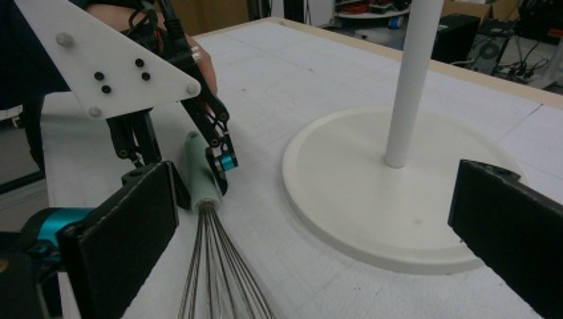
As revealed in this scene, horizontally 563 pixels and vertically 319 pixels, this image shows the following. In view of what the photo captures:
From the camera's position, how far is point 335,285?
0.622 feet

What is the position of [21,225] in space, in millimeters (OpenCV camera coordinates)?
(-1011, 258, 1117)

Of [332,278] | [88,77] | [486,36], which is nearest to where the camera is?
[88,77]

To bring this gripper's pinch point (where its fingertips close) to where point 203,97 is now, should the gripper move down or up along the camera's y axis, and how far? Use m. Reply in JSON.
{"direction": "up", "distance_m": 0.053}

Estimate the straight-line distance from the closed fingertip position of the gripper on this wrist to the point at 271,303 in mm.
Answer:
112

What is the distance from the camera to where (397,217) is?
215 millimetres

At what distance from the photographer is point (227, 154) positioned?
0.244 meters

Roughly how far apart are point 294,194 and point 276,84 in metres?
0.241

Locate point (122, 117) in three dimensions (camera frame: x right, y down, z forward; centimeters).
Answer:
(-11.6, -3.0, 21.1)

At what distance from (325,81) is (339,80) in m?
0.020

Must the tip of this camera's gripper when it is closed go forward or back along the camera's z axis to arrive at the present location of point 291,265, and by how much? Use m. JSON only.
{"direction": "forward", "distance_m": 0.091}

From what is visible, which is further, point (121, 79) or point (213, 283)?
point (213, 283)

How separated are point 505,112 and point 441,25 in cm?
151.1

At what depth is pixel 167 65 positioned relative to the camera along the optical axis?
0.157 m

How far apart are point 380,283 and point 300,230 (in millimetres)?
67

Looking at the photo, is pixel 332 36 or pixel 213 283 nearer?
pixel 213 283

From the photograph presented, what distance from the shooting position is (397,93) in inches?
8.85

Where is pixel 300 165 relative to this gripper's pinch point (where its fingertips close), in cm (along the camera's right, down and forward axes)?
(0.9, -0.1, 15.7)

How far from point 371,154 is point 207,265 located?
17.4 cm

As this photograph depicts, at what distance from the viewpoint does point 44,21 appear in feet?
0.442

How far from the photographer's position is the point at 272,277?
19.8 centimetres

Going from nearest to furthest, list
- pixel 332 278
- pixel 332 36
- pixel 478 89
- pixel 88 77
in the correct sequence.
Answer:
pixel 88 77, pixel 332 278, pixel 478 89, pixel 332 36

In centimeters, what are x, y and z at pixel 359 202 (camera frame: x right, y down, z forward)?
(6.2, 3.5, 22.9)

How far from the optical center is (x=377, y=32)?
2.634 meters

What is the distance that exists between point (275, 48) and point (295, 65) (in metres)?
0.100

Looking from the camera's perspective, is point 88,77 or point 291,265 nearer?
point 88,77

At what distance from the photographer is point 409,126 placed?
0.233 metres
